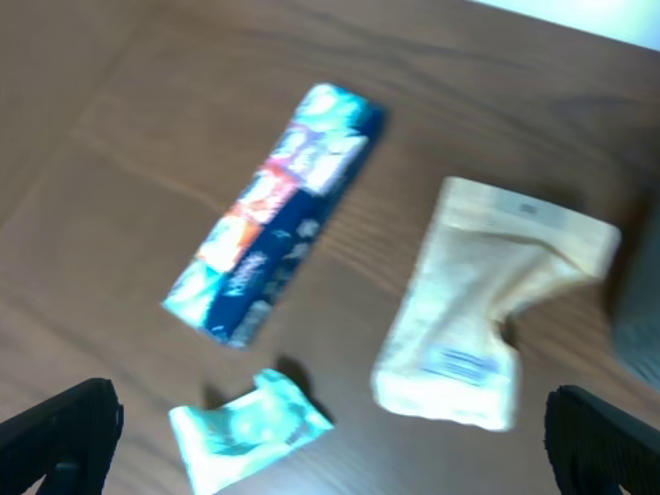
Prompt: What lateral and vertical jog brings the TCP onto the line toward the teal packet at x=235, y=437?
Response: Roughly 83 mm to the left and 246 mm down.

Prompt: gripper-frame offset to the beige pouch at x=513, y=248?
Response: The TCP reaches the beige pouch at x=513, y=248 after a tool-frame translation of 159 mm to the right, 99 mm down and 280 mm forward.

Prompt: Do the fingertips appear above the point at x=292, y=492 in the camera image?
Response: Yes.

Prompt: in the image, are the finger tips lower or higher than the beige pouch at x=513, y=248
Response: In the image, the finger tips appear lower than the beige pouch at x=513, y=248.

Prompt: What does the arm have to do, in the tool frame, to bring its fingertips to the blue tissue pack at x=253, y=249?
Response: Using the gripper's own axes, the move from the fingertips to the blue tissue pack at x=253, y=249 is 70 mm to the left, 105 mm down and 289 mm forward.

